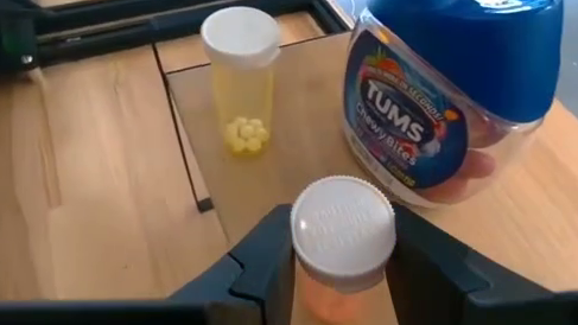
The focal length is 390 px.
estimated depth of the shelf board at [273, 177]	0.170 metres
the pink white-capped bottle at [342, 236] distance from viewpoint	0.088 metres
depth diff pixel [312, 101] - the blue-lidded jar at [451, 94]	0.084 metres
viewer distance to pixel [506, 247]	0.158 metres
pixel [330, 140] observed depth	0.184 metres
the shelf board at [273, 177] distance from the blue-lidded jar at [451, 94]	0.084 metres
pixel [472, 243] depth from viewpoint	0.159 metres
depth reading for pixel [226, 221]	0.158 metres
